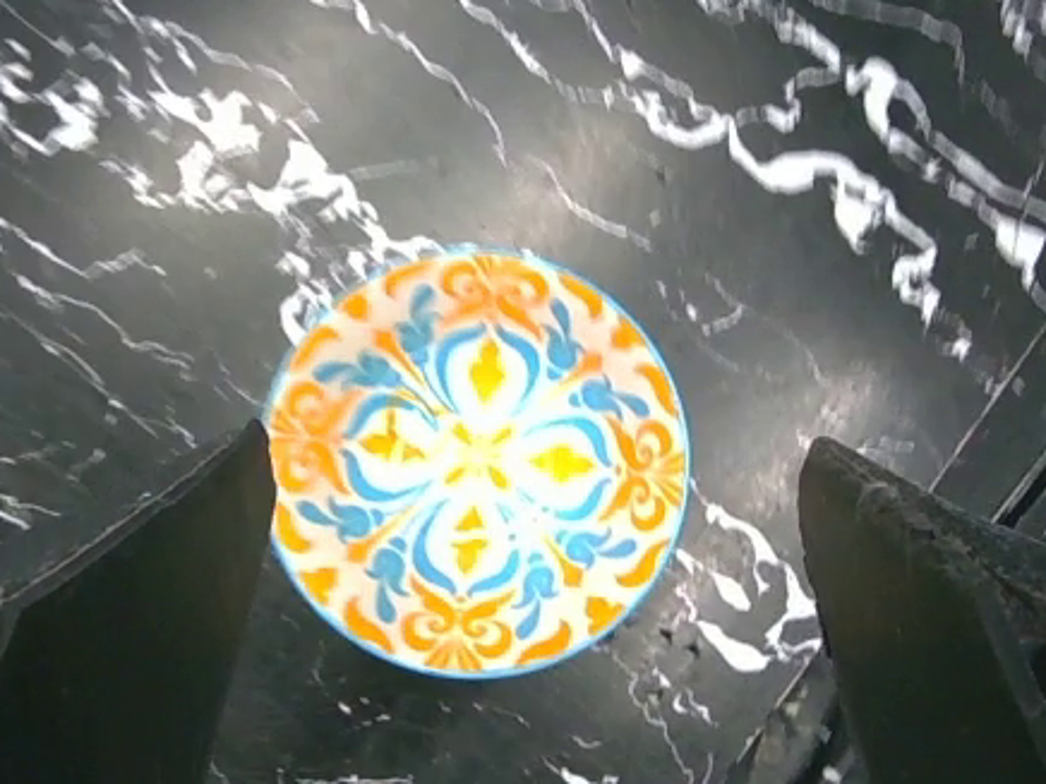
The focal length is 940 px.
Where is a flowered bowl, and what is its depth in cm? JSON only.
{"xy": [476, 423], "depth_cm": 30.8}
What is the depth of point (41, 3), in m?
0.333
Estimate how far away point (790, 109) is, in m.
0.341
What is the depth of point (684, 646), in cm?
31.4
